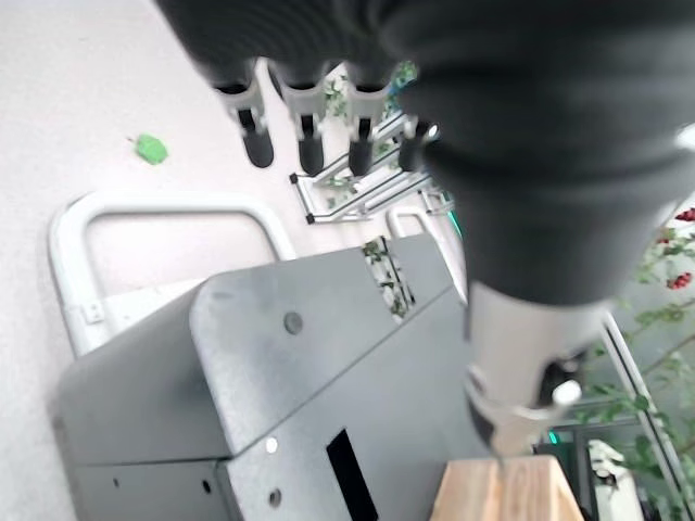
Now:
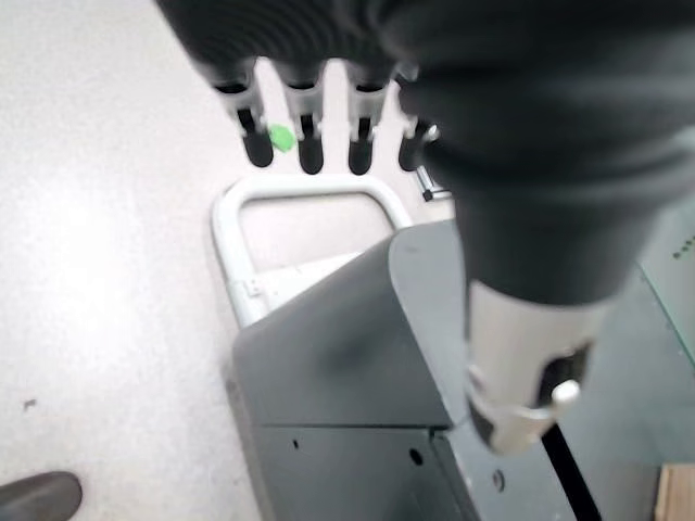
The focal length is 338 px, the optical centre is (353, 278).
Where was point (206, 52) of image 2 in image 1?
on the gripper
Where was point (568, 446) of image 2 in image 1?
[357, 459]
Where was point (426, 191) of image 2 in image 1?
[309, 214]
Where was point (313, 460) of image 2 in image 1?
[130, 498]
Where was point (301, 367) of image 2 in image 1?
[120, 404]
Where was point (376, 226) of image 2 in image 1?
[254, 247]
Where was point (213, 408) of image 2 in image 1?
[34, 448]
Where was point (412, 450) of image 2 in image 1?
[203, 481]
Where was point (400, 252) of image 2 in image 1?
[208, 298]
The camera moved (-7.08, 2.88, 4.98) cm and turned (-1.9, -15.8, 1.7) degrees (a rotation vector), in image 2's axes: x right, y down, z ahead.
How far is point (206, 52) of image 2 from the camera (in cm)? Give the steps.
Match in image 1: it moves with the camera, so can't triangulate
Depth ≈ 8.2 cm
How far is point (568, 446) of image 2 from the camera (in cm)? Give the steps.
Match in image 1: (357, 459)
Lens distortion: small
With the camera's turn undone = (357, 459) rotated by (1.9, 15.8, -1.7) degrees = (458, 451)
Disparity in x = 458 − 568 = -110 px
Pixels from centre = 458 − 353 = 105 px
Depth = (focal length × move right − pixels from centre × move ahead) / disparity = (338 × (-7.08) − 105 × 4.98) / (-110) = (-2393.04 − 522.9) / (-110) = -2915.94 / (-110) = 26.5 cm
